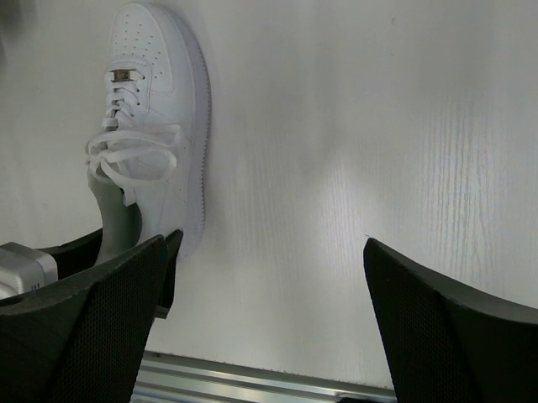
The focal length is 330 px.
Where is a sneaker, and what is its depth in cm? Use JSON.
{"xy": [148, 151], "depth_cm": 29.7}
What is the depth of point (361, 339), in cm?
37.2
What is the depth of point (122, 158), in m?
0.284
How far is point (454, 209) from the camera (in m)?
0.314
